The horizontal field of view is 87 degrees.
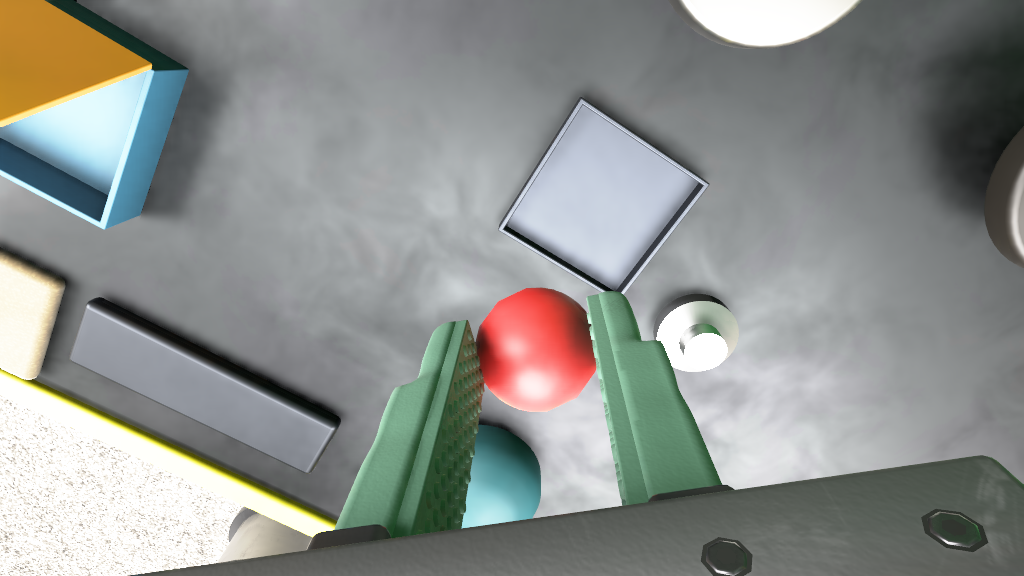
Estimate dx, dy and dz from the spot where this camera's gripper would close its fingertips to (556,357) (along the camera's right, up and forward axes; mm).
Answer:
(5, -4, -11)

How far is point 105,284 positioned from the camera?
395 millimetres

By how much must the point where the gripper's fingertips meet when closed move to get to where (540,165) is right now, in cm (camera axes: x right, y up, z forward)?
(1.1, 9.0, 18.2)

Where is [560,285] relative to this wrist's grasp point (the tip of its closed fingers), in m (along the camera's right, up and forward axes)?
(0.028, 0.016, 0.227)

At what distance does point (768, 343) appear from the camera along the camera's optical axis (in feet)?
1.278

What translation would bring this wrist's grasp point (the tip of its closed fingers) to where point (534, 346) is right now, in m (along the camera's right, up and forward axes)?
(0.000, -0.001, -0.012)

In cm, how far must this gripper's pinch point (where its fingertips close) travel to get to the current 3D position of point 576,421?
29.0

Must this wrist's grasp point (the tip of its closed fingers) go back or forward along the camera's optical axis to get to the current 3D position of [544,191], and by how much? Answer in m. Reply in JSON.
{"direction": "forward", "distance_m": 0.198}

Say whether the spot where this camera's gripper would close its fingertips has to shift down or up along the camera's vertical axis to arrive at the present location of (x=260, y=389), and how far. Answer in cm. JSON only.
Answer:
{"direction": "down", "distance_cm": 6.3}

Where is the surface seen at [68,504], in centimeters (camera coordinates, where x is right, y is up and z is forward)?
(-132.7, -64.8, 162.0)

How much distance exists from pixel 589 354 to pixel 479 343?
0.100 feet

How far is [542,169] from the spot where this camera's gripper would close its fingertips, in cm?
21.3

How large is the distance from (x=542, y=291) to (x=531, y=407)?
32 millimetres

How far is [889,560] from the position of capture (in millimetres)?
49

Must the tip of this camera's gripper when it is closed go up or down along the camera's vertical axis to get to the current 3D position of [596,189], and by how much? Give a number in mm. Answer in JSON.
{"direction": "up", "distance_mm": 77}

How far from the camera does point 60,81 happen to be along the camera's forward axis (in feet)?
0.846

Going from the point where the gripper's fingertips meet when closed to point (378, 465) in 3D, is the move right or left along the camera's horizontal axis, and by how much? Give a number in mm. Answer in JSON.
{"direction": "left", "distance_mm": 31}

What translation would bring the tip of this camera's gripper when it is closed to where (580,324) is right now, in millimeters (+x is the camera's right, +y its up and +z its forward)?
(12, 4, -6)

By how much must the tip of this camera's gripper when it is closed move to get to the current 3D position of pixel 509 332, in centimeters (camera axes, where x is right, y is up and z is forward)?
(-0.7, 0.2, -0.9)

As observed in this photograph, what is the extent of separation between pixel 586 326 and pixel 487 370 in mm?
30
